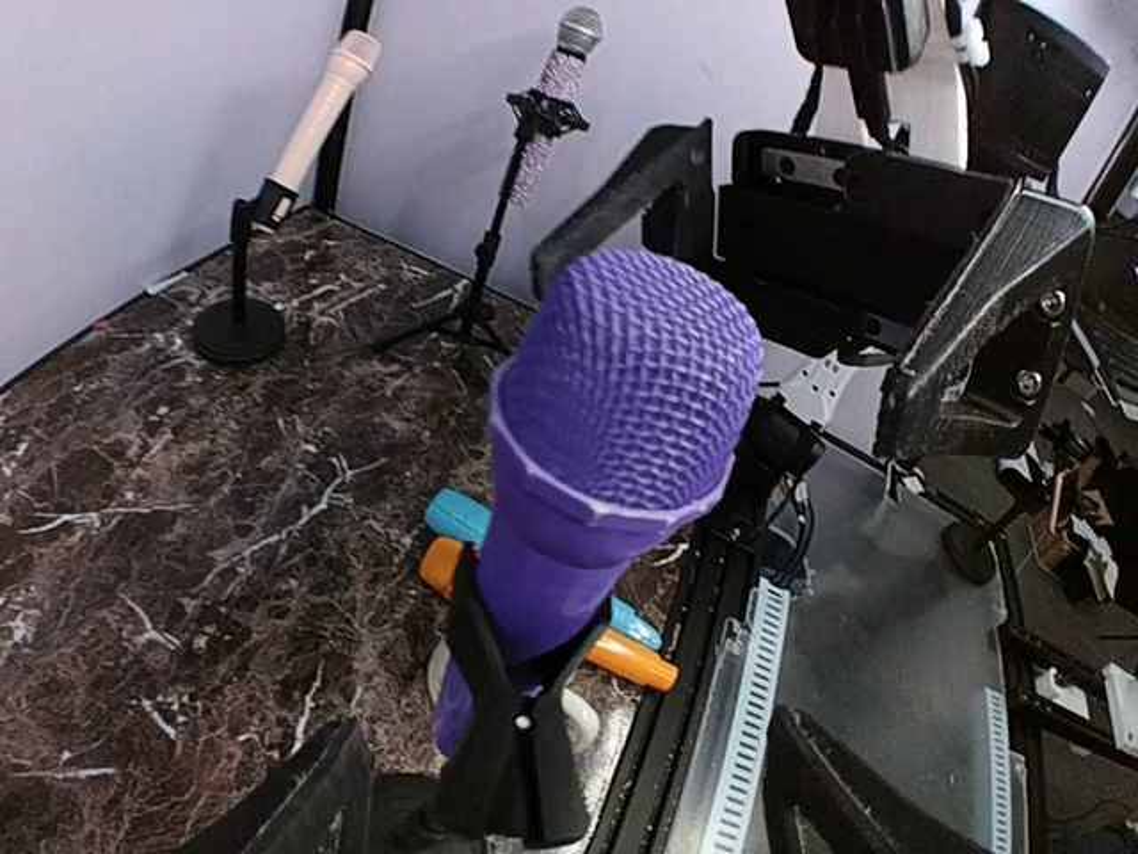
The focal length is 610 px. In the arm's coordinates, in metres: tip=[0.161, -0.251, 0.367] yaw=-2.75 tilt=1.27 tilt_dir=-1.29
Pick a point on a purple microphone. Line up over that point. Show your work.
Purple microphone: at (623, 399)
Going straight down, the gripper lands at: (496, 814)
Offset right in the image ≈ -0.004 m
Offset up in the image ≈ 0.043 m
Image right, in the arm's axes = (cos(yaw), sin(yaw)) = (cos(-2.75), sin(-2.75)) = (-0.924, -0.382)
Image up, in the arm's axes = (-sin(yaw), cos(yaw)) = (0.382, -0.924)
Move = offset right × image right + offset up × image up = -0.004 × (-0.924, -0.382) + 0.043 × (0.382, -0.924) = (0.020, -0.038) m
New position = tip + move = (0.161, -0.251) + (0.020, -0.038) = (0.181, -0.289) m
Distance to move = √(0.020² + (-0.038)²) = 0.043 m
Lined up before moving (within 0.02 m)? 0.043 ≥ 0.02, so no
